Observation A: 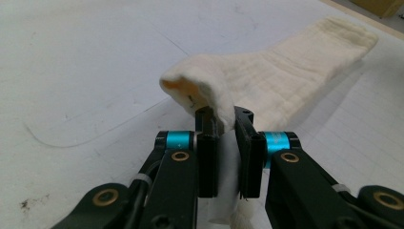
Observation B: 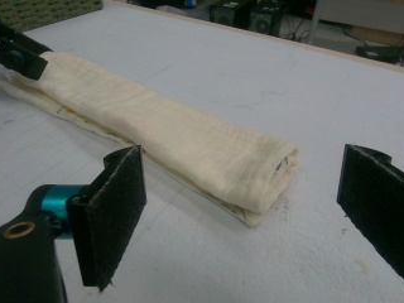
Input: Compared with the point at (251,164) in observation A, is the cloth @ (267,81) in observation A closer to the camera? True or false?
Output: False
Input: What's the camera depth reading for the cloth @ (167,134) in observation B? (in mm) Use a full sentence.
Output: The scene depth at the cloth @ (167,134) in observation B is 215 mm.
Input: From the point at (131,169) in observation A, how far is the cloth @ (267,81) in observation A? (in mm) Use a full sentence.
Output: The Euclidean distance from the point at (131,169) in observation A to the cloth @ (267,81) in observation A measures 123 mm.
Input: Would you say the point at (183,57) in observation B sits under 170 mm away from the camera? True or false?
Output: False
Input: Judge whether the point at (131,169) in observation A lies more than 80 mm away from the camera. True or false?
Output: True
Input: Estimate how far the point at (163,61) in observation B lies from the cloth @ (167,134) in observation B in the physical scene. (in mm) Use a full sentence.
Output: The direct distance between the cloth @ (167,134) in observation B and the point at (163,61) in observation B works out to 186 mm.
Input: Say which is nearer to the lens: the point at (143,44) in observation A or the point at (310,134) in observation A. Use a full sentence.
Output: Between the point at (310,134) in observation A and the point at (143,44) in observation A, the nearer to the camera turns out to be the point at (310,134) in observation A.
